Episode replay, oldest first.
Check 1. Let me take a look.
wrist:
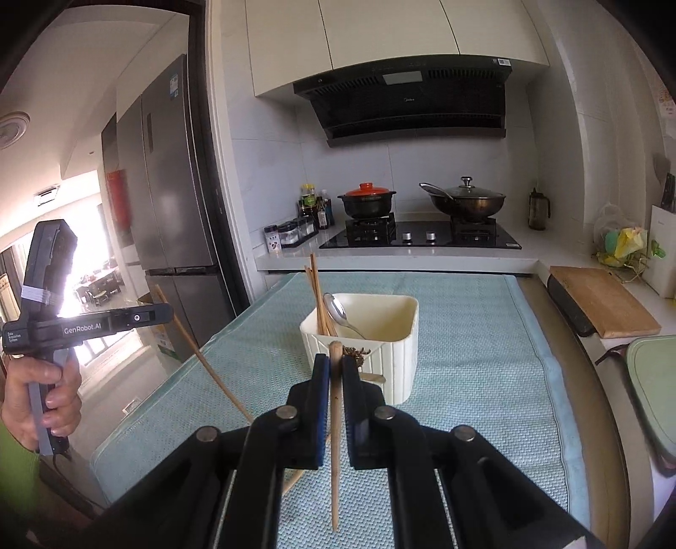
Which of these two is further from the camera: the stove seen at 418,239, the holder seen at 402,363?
the stove
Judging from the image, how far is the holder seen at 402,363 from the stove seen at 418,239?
709 mm
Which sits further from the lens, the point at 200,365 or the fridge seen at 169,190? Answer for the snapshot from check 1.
the fridge seen at 169,190
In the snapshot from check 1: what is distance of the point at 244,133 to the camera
880 mm
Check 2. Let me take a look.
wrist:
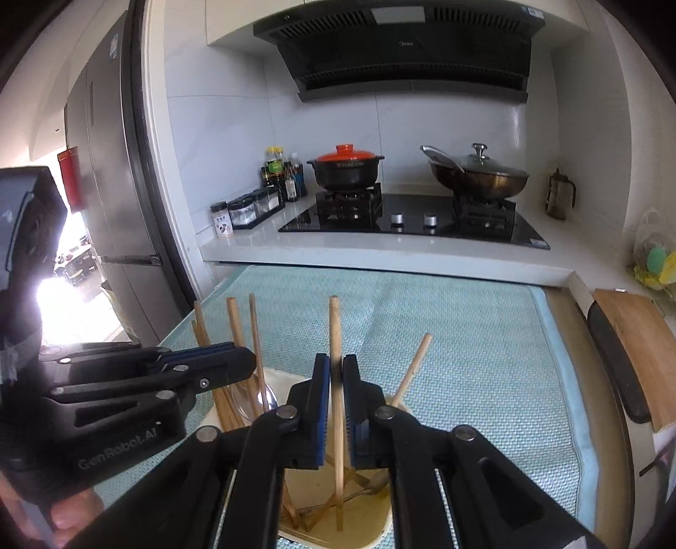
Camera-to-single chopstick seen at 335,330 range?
138 mm
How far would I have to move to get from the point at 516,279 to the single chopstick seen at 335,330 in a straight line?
526 mm
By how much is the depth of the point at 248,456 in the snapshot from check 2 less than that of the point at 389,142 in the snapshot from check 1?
1082 mm
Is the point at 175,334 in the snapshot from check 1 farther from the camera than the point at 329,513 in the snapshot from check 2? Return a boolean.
true
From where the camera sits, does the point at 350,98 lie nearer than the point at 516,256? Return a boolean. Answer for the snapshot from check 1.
false
